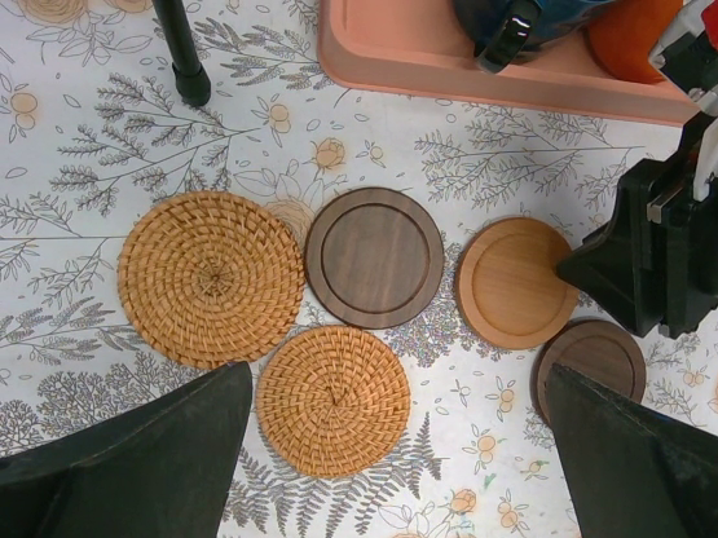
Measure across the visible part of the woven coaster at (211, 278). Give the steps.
Actual size ≈ 10.7 cm
Opposite edges: (118, 279), (303, 279)
Apparent size = 303 − 118 = 185 px
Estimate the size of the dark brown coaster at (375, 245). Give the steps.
Actual size ≈ 8.8 cm
Opposite edges: (374, 188), (374, 327)
Apparent size = 327 − 188 = 139 px
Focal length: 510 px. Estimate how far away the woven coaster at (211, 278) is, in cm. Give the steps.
Depth = focal length × actual size / apparent size = 510 × 10.7 / 185 = 29.5 cm
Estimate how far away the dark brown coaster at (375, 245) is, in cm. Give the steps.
Depth = focal length × actual size / apparent size = 510 × 8.8 / 139 = 32.3 cm
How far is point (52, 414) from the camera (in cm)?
29.6
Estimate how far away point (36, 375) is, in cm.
29.2
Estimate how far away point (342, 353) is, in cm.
32.4
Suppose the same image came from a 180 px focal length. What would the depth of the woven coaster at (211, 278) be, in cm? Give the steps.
Depth = focal length × actual size / apparent size = 180 × 10.7 / 185 = 10.4 cm
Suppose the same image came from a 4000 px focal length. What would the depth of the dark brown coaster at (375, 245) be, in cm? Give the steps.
Depth = focal length × actual size / apparent size = 4000 × 8.8 / 139 = 253.2 cm
